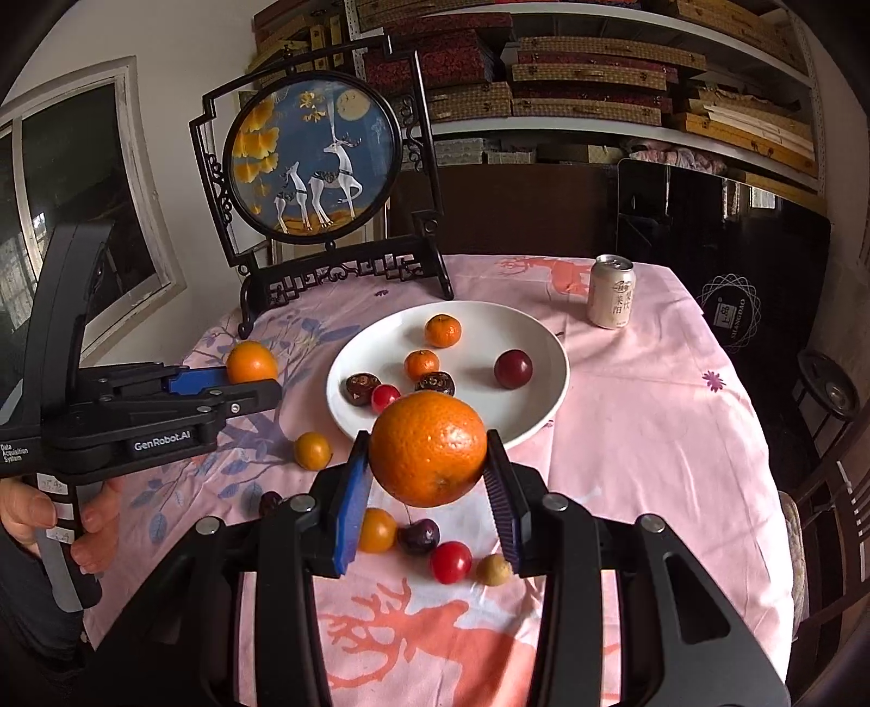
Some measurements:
For the bigger smooth orange fruit at (427,445) versus the tomato at (451,558), the deeper object is the tomato.
For the bigger smooth orange fruit at (427,445), the width is 37mm.
